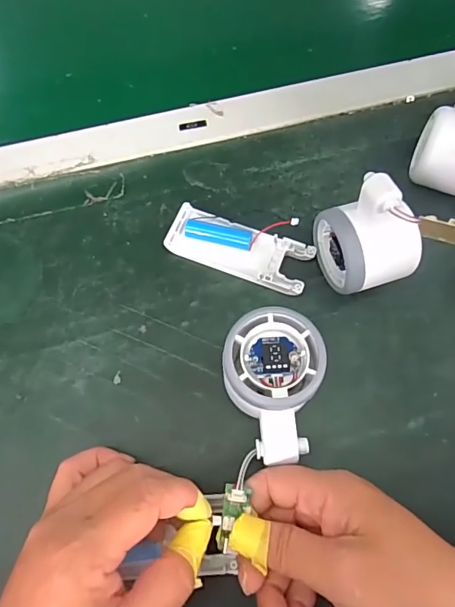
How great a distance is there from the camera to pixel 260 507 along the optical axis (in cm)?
25.5

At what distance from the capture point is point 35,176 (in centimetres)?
36.3

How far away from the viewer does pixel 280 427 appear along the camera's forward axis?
0.269m

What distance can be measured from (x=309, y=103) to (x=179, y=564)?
0.352 m

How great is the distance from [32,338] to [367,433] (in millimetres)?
232

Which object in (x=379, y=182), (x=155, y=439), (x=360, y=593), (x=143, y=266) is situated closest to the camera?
(x=360, y=593)

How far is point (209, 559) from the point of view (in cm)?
26.4

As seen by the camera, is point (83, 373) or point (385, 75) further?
point (385, 75)

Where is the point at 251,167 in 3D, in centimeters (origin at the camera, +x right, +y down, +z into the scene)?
(2.0, -11.3, 36.8)

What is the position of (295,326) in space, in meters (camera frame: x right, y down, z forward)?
(0.041, 0.013, 0.272)

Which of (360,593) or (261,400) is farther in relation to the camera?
(261,400)

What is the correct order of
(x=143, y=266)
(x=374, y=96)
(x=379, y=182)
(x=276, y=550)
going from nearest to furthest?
(x=276, y=550)
(x=379, y=182)
(x=143, y=266)
(x=374, y=96)

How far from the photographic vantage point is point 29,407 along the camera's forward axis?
30.5 centimetres

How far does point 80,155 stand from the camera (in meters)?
0.370

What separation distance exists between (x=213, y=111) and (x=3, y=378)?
265 mm

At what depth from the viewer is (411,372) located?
0.309 m

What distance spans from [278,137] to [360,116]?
0.076 metres

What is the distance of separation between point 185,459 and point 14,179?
0.252 meters

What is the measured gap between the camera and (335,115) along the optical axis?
386 mm

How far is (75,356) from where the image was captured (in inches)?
12.46

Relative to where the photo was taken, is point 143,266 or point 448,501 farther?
point 143,266

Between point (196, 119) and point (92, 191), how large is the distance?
0.354 ft

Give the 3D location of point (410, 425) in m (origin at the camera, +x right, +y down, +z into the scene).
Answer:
(0.117, 0.077, 0.296)
